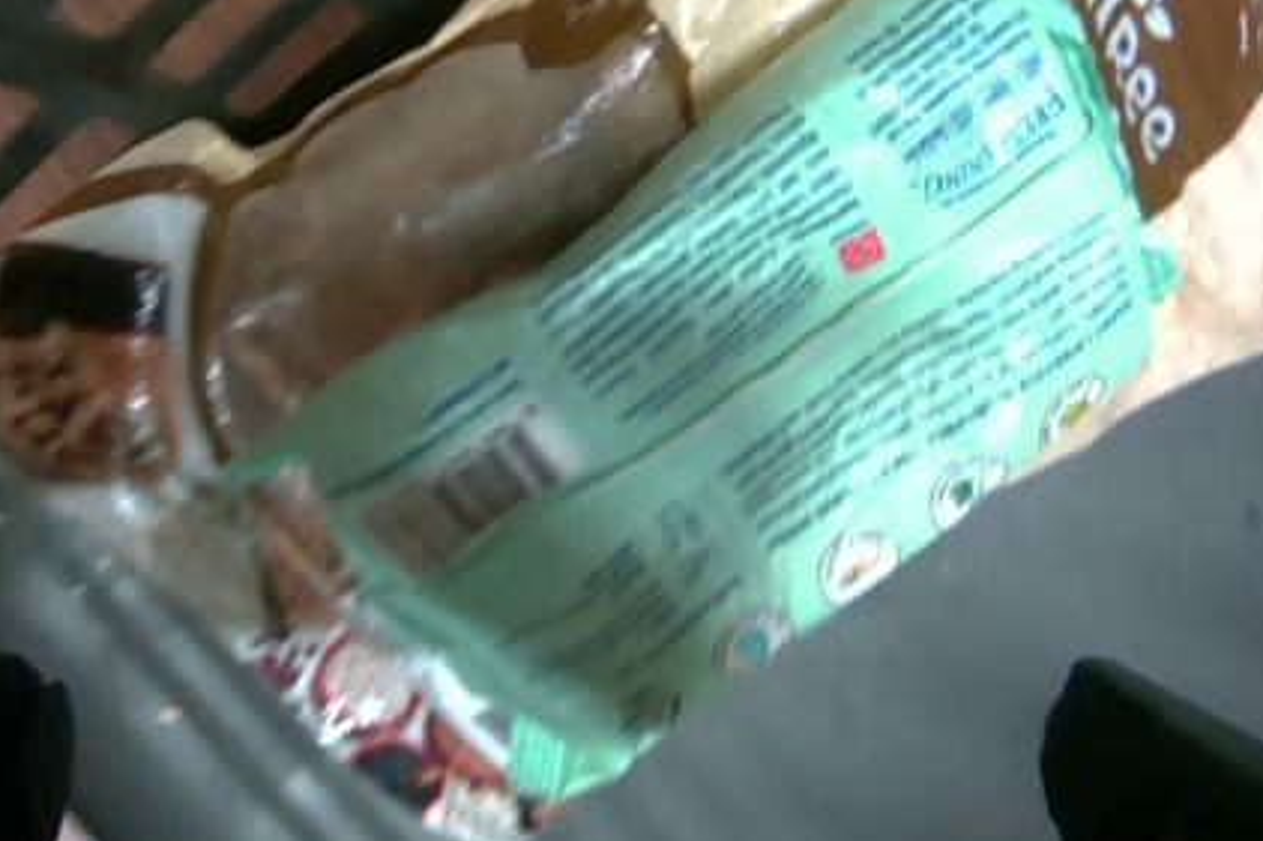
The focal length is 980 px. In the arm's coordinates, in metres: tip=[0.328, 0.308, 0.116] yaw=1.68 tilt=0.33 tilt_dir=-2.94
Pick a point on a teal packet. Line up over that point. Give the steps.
Teal packet: pixel (647, 456)
Where the gripper would land: (521, 592)
Offset right in the image ≈ 0.016 m
Offset up in the image ≈ 0.018 m
Image right, in the arm's axes = (cos(yaw), sin(yaw)) = (cos(1.68), sin(1.68)) = (-0.109, 0.994)
Image up, in the arm's axes = (-sin(yaw), cos(yaw)) = (-0.994, -0.109)
Move = offset right * image right + offset up * image up = 0.016 * (-0.109, 0.994) + 0.018 * (-0.994, -0.109) = (-0.020, 0.014) m
Target = tip + move = (0.328, 0.308) + (-0.020, 0.014) = (0.308, 0.322) m
Distance to move = sqrt((-0.020)^2 + 0.014^2) = 0.024 m
Already lined up (within 0.02 m)? 0.024 >= 0.02, so no
